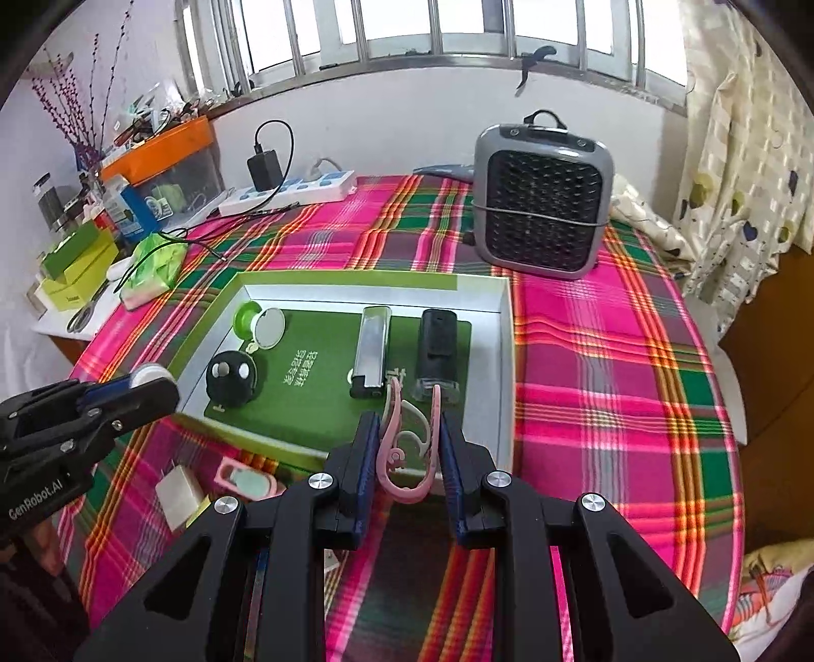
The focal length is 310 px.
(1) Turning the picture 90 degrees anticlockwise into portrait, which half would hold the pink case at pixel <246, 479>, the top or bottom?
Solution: Bottom
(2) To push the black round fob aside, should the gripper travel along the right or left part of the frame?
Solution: Left
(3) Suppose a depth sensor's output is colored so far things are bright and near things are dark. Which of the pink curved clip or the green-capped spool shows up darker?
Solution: The pink curved clip
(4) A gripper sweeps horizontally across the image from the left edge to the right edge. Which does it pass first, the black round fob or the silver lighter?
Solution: The black round fob
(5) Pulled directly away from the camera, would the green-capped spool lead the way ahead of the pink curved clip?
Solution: Yes
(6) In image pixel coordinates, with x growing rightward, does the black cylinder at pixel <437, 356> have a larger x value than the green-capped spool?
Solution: Yes
